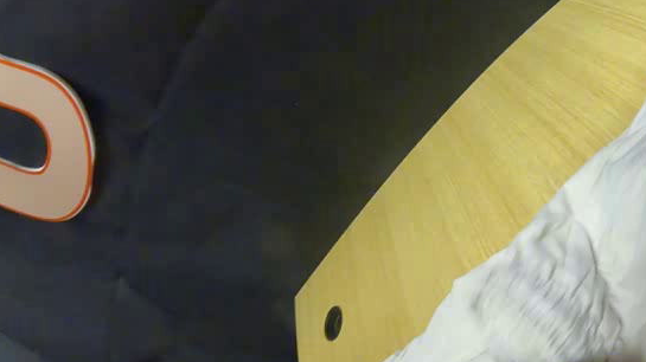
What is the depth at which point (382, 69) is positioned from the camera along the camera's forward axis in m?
0.380

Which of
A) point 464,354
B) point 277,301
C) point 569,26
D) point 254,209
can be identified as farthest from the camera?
point 277,301

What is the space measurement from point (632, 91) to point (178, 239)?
534 mm

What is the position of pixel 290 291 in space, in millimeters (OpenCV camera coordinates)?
(-62, 203, 613)

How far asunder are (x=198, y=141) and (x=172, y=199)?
0.094 m

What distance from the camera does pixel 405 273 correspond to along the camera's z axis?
0.366 meters

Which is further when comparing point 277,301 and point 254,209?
point 277,301

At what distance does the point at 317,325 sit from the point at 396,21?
1.466 feet

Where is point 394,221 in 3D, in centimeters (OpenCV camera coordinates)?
(8.3, 5.4, 43.4)

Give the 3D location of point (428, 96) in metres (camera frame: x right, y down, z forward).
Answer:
(0.115, -0.112, 0.415)

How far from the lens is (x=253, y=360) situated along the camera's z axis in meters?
0.634

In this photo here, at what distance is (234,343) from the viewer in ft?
2.051

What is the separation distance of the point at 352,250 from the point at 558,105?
1.087 feet

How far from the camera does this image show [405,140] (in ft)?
1.497

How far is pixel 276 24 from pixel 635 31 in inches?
12.91

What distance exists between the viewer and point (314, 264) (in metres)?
0.587

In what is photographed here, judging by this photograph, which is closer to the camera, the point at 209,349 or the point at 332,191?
the point at 332,191

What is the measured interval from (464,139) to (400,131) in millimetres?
84

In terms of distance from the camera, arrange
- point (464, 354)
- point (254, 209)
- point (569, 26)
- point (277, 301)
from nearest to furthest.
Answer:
point (464, 354)
point (569, 26)
point (254, 209)
point (277, 301)

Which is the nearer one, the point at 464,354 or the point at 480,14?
the point at 464,354

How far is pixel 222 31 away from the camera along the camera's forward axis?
32.5 cm

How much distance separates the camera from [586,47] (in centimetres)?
27.9

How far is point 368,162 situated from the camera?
18.60 inches
